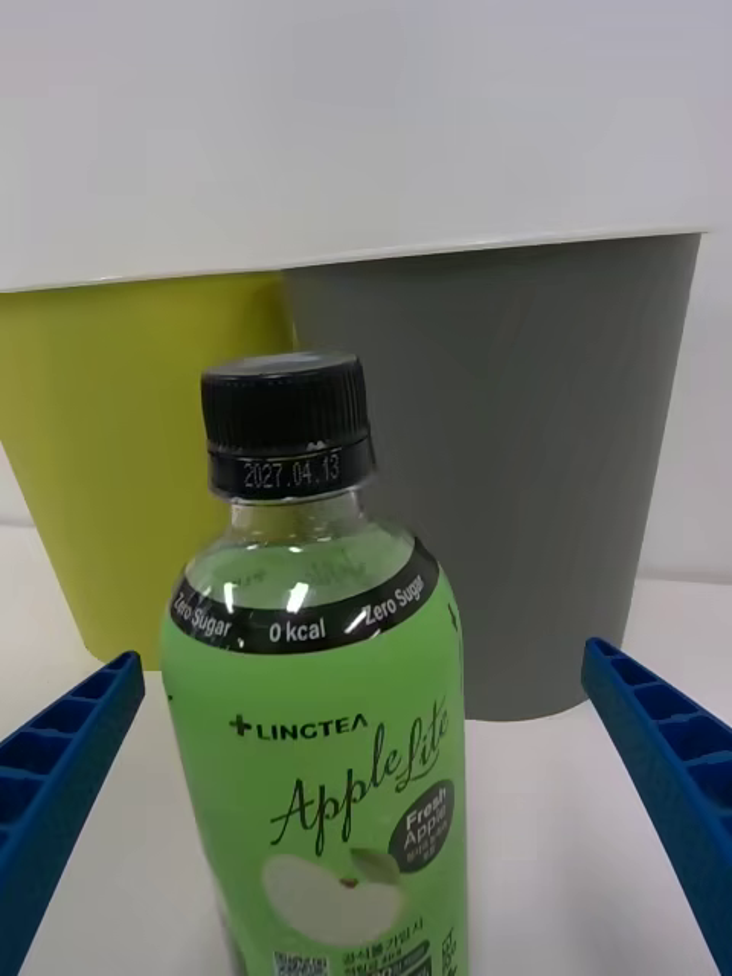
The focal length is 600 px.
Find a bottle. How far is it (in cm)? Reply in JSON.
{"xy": [313, 687], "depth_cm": 9.8}
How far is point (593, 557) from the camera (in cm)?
27.8
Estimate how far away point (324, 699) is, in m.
0.099
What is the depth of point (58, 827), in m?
0.098
